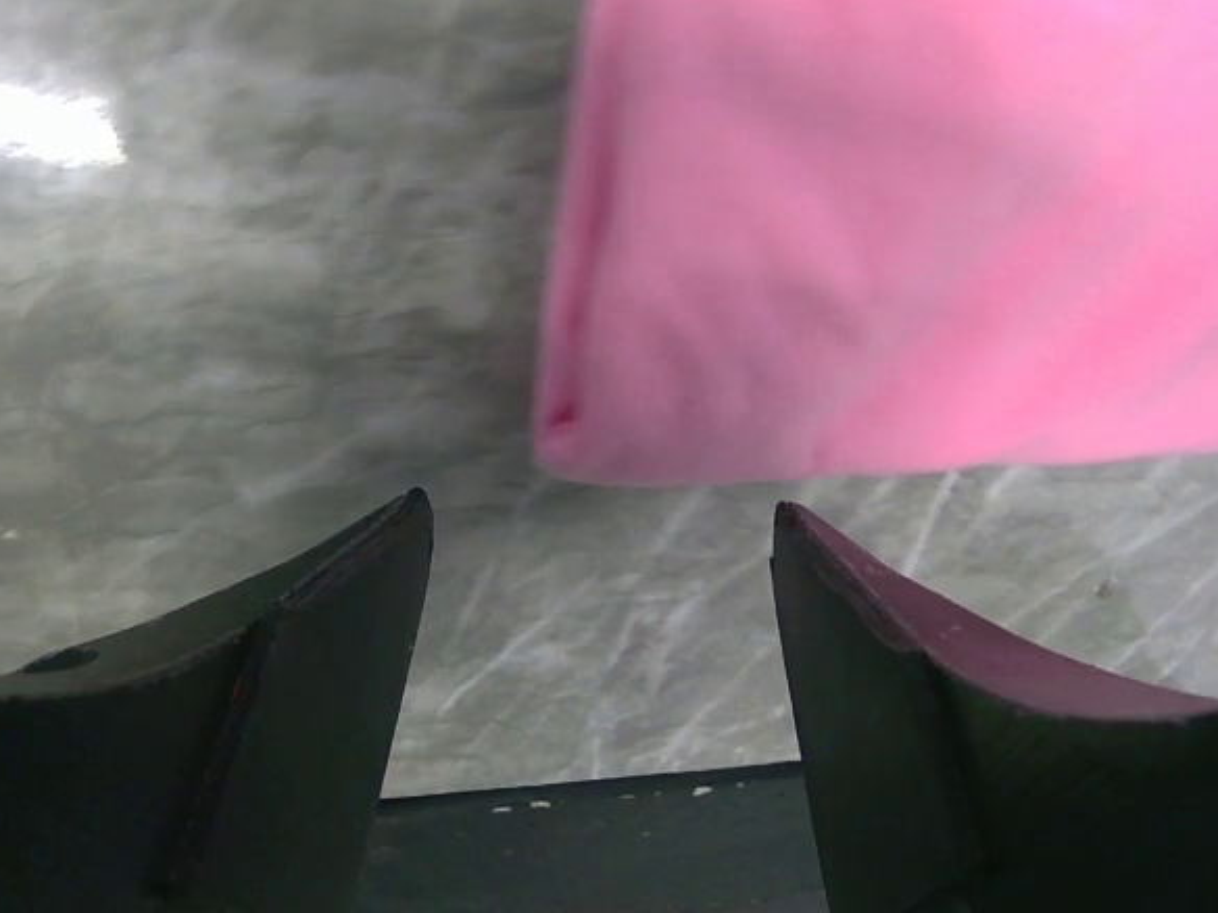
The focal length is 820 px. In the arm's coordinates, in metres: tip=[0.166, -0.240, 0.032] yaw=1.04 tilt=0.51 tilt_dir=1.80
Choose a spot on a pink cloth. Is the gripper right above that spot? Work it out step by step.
Pink cloth: pixel (933, 188)
Where the gripper would land: (559, 447)
Gap right in the picture ≈ 0.073 m
Gap up in the picture ≈ 0.050 m
Picture right, in the arm's axes = (cos(yaw), sin(yaw)) = (cos(1.04), sin(1.04)) = (0.506, 0.862)
Picture up, in the arm's axes = (-sin(yaw), cos(yaw)) = (-0.862, 0.506)
Move = gap right · picture right + gap up · picture up = 0.073 · (0.506, 0.862) + 0.050 · (-0.862, 0.506) = (-0.006, 0.088) m
Goal = tip + move = (0.166, -0.240) + (-0.006, 0.088) = (0.160, -0.152) m
Distance to move = √((-0.006)² + 0.088²) = 0.088 m
Lined up (within 0.02 m)? 0.088 ≥ 0.02, so no
